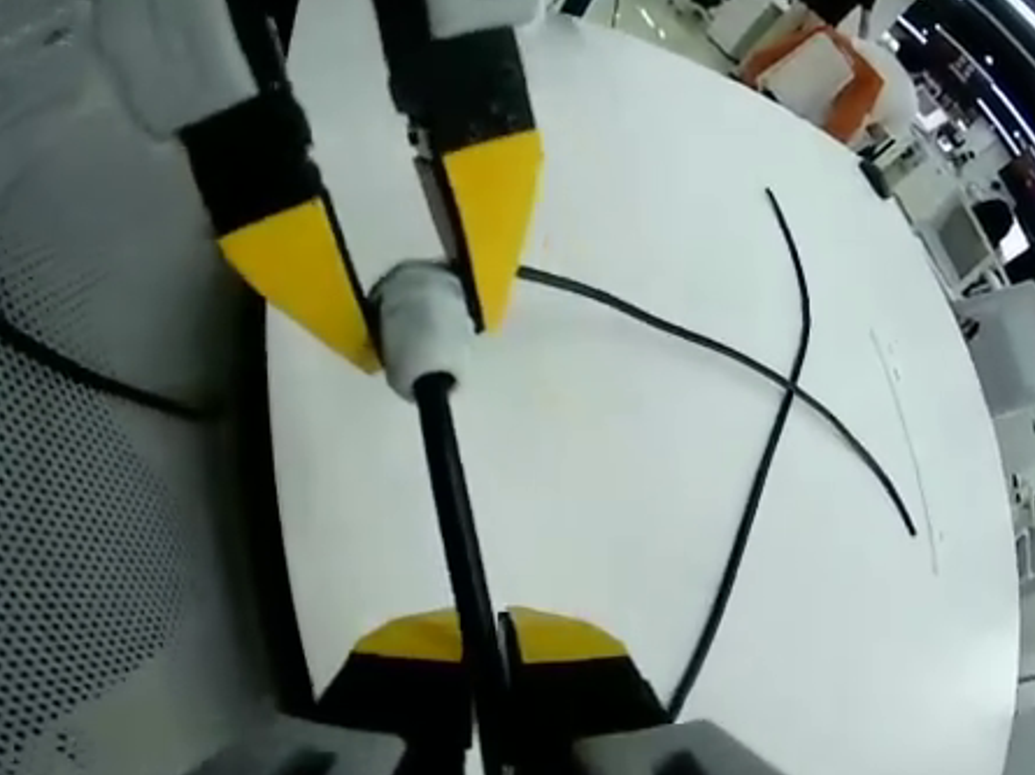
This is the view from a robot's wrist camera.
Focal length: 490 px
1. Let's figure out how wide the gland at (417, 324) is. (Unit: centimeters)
Somewhere near 1.9 cm.
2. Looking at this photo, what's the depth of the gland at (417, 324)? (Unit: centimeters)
That's 9.7 cm.
